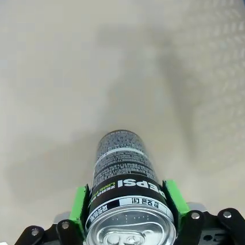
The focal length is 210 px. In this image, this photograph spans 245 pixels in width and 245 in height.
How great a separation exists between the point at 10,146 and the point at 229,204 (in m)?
0.338

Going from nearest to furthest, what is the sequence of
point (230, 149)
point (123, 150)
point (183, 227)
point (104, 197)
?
point (183, 227), point (104, 197), point (123, 150), point (230, 149)

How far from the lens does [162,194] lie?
121 mm

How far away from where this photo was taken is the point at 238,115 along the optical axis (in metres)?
0.249

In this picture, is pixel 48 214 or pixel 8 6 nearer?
pixel 8 6

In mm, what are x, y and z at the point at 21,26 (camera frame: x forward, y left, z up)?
(213, 121, 118)

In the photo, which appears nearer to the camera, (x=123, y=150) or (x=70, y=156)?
(x=123, y=150)

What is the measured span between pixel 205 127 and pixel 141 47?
5.02 inches

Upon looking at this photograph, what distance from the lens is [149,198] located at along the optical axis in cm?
10.7

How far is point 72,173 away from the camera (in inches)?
10.23

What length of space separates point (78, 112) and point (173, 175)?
0.147 meters

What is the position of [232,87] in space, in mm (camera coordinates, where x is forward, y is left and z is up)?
(240, -140, 46)

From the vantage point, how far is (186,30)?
8.75 inches

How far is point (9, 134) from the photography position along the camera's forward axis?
9.61 inches

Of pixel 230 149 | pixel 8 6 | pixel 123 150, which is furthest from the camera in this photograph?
pixel 230 149

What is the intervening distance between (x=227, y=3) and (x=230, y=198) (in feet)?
0.928

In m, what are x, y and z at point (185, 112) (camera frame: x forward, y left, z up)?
(0.246, -0.077, 0.013)

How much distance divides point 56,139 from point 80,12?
155 millimetres

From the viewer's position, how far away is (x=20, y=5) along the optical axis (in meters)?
0.206

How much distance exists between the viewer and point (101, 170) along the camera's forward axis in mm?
151

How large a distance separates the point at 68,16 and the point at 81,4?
0.020 m

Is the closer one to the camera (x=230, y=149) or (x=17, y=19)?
(x=17, y=19)

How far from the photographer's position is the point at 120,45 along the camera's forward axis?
0.225 meters
